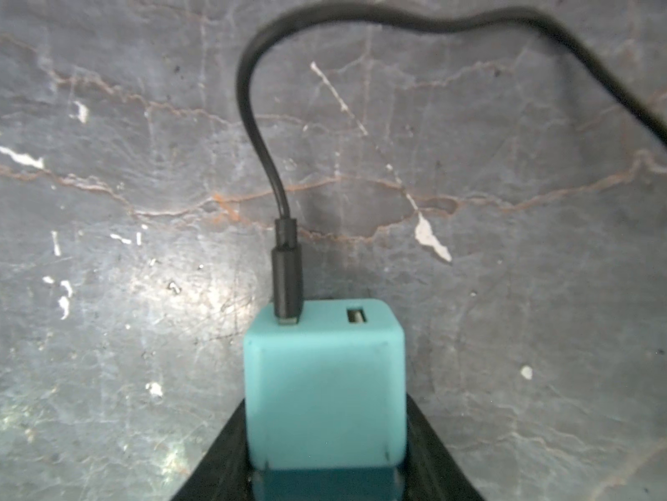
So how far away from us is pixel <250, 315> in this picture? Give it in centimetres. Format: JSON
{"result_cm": 9.1}
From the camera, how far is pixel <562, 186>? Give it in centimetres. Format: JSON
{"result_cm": 8.6}
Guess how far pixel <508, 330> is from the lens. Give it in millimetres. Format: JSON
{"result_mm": 94}
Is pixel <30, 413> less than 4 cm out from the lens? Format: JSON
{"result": false}
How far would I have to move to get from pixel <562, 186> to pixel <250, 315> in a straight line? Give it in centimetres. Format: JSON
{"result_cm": 10.3}
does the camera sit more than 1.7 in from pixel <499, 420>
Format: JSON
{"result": true}
